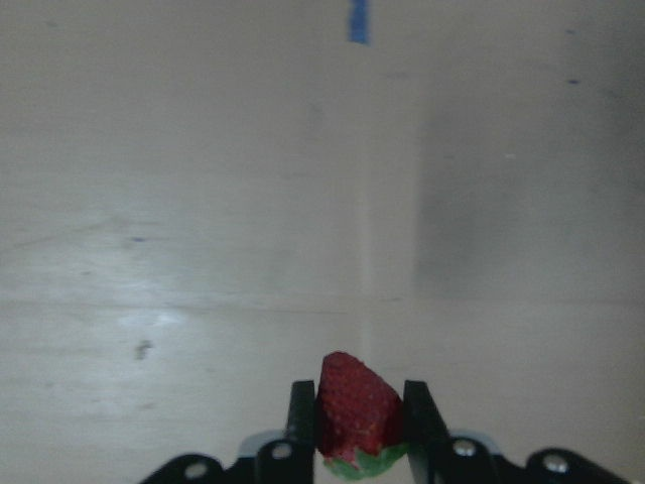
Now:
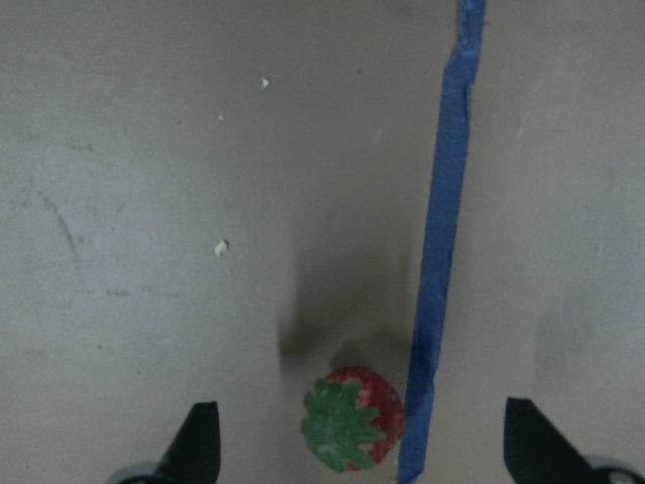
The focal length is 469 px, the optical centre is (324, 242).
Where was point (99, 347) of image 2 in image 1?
out of view
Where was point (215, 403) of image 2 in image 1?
on the gripper
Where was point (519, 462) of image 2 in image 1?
on the gripper
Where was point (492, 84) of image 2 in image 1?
out of view
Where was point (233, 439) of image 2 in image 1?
out of view
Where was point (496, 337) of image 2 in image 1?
out of view
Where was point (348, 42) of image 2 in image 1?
out of view
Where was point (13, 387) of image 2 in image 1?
out of view
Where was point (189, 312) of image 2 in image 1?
out of view
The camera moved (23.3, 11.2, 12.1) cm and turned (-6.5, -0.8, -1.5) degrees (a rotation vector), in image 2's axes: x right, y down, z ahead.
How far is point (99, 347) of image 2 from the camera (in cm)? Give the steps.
Match in image 1: out of view, so can't triangulate
Depth ≈ 16.9 cm
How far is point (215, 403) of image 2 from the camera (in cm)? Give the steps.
Match in image 1: it moves with the camera, so can't triangulate
Depth ≈ 14.2 cm
